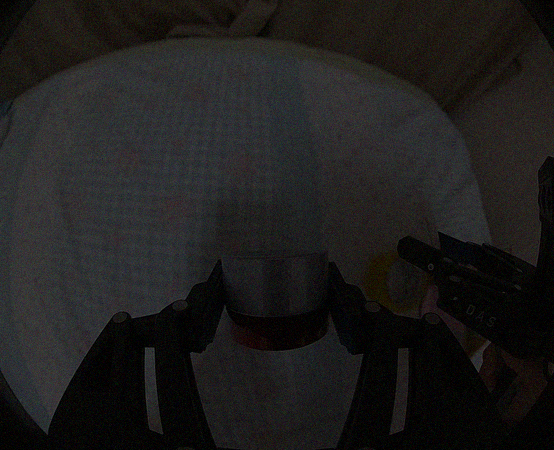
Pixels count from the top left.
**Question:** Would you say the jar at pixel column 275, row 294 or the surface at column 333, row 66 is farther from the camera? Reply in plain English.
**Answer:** The surface at column 333, row 66, by depth.

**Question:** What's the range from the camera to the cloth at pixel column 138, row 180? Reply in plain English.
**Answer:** The camera is 23.7cm from the cloth at pixel column 138, row 180.

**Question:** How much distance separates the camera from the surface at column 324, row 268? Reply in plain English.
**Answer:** I'd estimate 9.1cm.

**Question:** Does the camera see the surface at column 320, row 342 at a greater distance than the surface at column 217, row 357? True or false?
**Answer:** True.

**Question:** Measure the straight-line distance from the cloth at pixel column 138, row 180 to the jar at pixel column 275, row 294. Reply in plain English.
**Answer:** Roughly 25.2cm.

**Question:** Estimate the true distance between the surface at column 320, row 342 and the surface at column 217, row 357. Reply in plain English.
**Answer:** My estimate is 13.2cm.

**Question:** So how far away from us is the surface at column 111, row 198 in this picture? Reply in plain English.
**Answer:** About 21.9cm from the camera.

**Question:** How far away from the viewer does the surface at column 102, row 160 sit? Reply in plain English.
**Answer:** It's about 22.7cm away.

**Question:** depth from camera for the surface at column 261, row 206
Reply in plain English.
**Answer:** Around 26.9cm.

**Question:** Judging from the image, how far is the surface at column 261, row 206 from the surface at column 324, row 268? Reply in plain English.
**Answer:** Close to 18.5cm.

